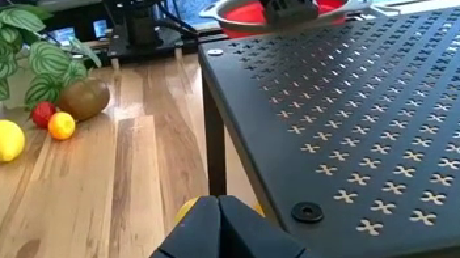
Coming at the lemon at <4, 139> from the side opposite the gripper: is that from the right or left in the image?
left
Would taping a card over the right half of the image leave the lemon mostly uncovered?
yes
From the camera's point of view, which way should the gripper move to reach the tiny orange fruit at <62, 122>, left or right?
left
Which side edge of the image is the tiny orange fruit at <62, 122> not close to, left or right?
right
